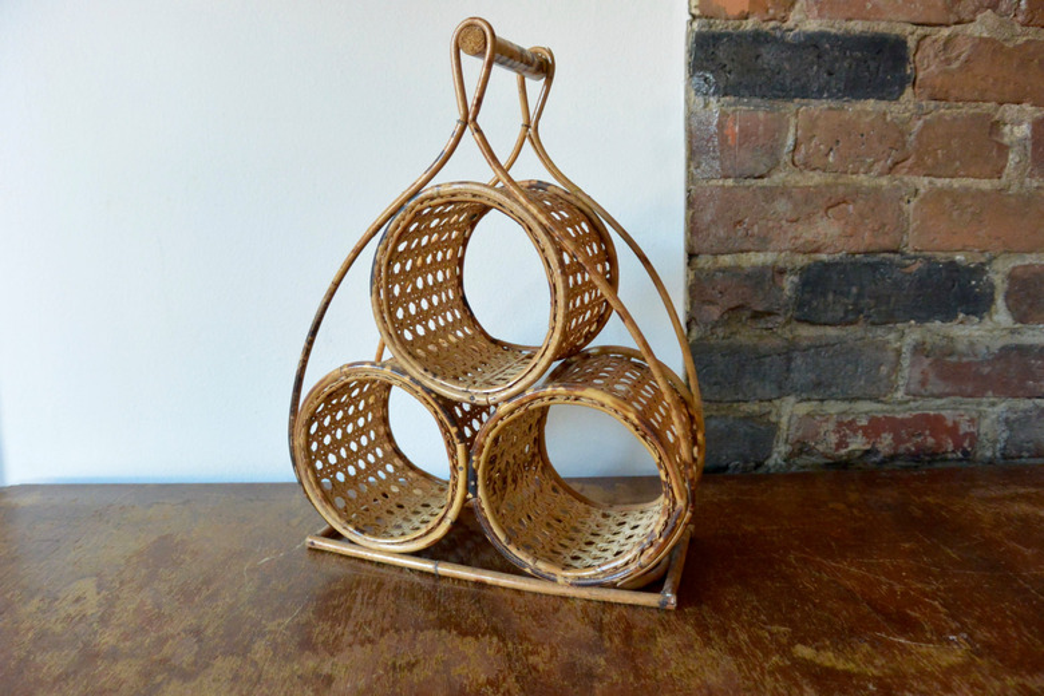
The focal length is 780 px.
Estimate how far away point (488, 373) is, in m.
0.51
